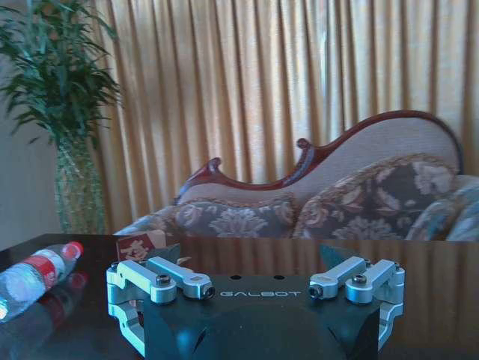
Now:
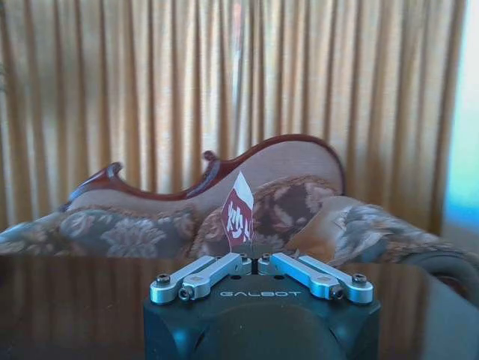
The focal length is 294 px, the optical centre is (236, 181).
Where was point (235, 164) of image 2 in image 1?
[330, 149]
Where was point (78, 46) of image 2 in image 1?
[174, 57]
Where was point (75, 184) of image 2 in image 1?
[182, 180]
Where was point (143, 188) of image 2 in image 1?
[239, 180]
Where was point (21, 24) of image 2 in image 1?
[130, 47]
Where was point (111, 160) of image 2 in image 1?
[210, 157]
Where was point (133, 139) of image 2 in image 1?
[227, 135]
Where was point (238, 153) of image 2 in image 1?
[331, 138]
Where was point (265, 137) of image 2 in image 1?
[360, 118]
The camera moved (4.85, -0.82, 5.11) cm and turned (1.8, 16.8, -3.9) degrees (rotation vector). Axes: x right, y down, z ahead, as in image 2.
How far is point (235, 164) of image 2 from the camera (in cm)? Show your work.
Match in image 1: (330, 149)
Lens distortion: small
Without the rotation = (330, 149) rotated by (-1.8, -16.8, 3.9) degrees = (242, 163)
Parallax in x = 242 - 235 = 7 px, too small to triangulate
Estimated depth: about 175.0 cm
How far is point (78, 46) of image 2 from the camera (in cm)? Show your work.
Match in image 1: (174, 57)
Lens distortion: small
Without the rotation = (174, 57) rotated by (-1.8, -16.8, 3.9) degrees = (86, 48)
Parallax in x = 86 - 78 = 8 px, too small to triangulate
Estimated depth: about 214.7 cm
